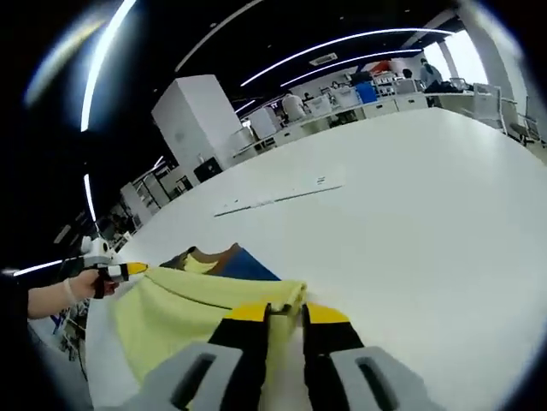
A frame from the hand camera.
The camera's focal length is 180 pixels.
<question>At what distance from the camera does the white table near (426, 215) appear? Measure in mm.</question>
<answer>~136 mm</answer>
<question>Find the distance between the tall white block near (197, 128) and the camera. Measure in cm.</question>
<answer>~232.7 cm</answer>
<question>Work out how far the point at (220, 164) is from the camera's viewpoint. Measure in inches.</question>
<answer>~102.2 in</answer>
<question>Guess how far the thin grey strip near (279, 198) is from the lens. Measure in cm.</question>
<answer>~32.2 cm</answer>
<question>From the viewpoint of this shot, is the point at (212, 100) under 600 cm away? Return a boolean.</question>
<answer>true</answer>
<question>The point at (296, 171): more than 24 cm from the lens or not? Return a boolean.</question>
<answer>true</answer>
